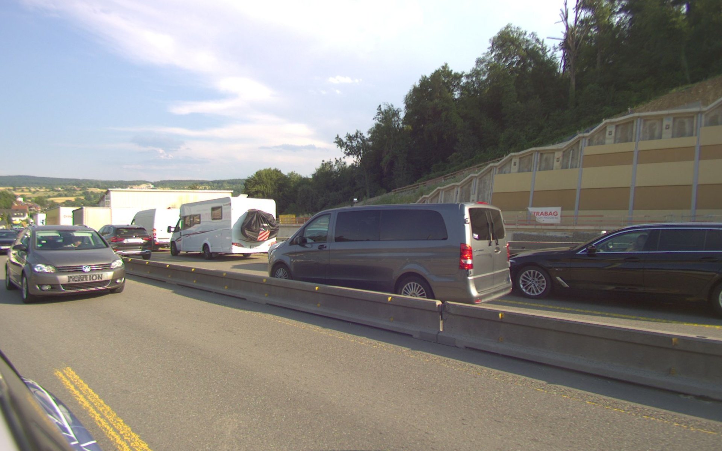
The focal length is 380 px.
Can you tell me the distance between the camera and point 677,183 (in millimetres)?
37371

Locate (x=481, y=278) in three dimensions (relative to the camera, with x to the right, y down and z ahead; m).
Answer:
(1.77, 0.74, 5.26)

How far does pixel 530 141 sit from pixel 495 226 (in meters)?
74.4

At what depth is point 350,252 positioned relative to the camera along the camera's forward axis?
22.6ft

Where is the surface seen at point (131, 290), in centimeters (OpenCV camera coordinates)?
(-546, 157, 916)

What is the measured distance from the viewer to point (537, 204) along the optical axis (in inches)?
1776

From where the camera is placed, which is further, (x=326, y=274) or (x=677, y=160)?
(x=677, y=160)

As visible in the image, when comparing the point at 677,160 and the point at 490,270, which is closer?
the point at 490,270

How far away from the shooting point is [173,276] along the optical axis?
10096mm

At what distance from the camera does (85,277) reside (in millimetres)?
8370

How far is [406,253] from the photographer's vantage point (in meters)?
6.06

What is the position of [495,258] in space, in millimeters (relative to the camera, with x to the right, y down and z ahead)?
(1923, 457, 5133)

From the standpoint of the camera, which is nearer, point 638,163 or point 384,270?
point 384,270

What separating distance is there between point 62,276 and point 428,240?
25.6 ft

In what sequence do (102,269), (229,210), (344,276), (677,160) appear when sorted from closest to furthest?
(344,276) < (102,269) < (229,210) < (677,160)

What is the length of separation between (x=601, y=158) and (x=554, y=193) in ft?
19.2

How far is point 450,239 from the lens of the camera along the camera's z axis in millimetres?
5625

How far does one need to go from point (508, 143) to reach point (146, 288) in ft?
246

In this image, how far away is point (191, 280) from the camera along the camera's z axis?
933cm

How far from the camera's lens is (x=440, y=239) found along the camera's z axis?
5757 millimetres

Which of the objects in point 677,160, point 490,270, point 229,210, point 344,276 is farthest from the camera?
point 677,160

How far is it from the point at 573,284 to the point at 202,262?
14539mm

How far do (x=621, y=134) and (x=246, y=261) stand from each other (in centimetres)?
4381
